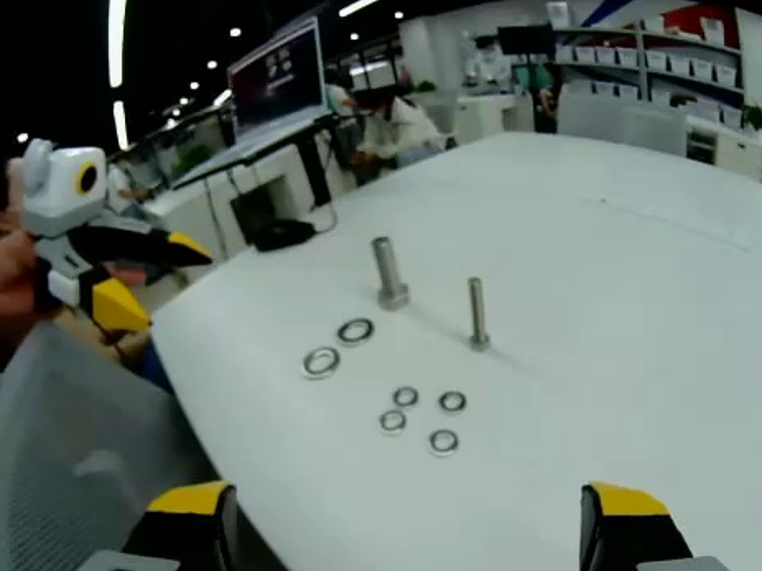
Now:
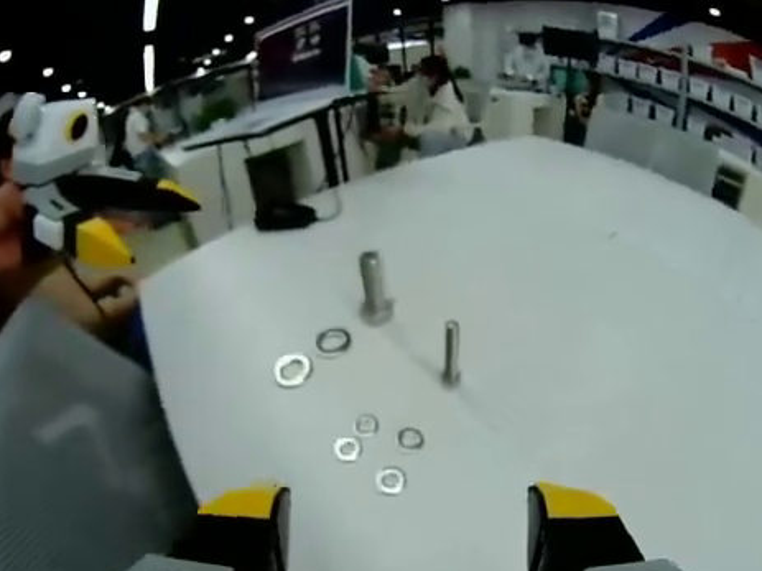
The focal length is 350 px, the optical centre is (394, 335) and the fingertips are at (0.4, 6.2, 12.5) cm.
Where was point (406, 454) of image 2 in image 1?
[452, 416]
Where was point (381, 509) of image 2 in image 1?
[434, 471]
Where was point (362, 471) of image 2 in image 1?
[410, 439]
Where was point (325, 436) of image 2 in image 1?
[365, 414]
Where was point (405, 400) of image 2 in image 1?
[439, 368]
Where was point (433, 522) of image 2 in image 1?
[493, 473]
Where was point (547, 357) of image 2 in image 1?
[566, 309]
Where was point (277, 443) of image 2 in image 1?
[315, 430]
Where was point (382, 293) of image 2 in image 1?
[397, 277]
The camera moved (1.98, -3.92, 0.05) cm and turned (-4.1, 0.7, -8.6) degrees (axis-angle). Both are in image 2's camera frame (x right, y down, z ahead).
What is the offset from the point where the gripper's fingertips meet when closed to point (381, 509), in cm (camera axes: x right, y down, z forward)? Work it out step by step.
Same point in image 1: (434, 471)
Lens distortion: too large to triangulate
Depth by eye ≈ 20.2 cm
Right of the camera ≈ -0.9 cm
Down from the camera ≈ 11.0 cm
From the fingertips = (right, down, depth) - fingertips = (-0.9, 11.0, 20.2) - (0.4, 6.2, 12.5) = (-1.3, 4.8, 7.7) cm
Would the fingertips close on that exact spot? no
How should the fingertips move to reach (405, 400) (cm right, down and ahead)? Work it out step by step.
Same point in image 1: (439, 368)
Lens distortion: small
Corrected for the turn = (439, 368) rotated by (4.1, -0.7, 8.6) degrees = (431, 349)
Shift in y = 349 - 400 = -51 px
Pixels from centre = 349 - 335 = 14 px
Depth = (focal length × move down - pixels from centre × move ahead) / shift = (350 × (-3.92) - 14 × 0.05) / (-51) = (-1372 - 0.7) / (-51) = -1372.7 / (-51) = 26.9 cm
Right of the camera = (x - centre x) × depth / focal length = (405 - 394) × 26.9 / 350 = 0.8 cm
Down from the camera = (y - centre y) × depth / focal length = (400 - 335) × 26.9 / 350 = 5.0 cm
From the fingertips = (right, down, depth) - fingertips = (0.8, 5.0, 26.9) - (0.4, 6.2, 12.5) = (0.4, -1.2, 14.4) cm
Would the fingertips close on that exact spot? no
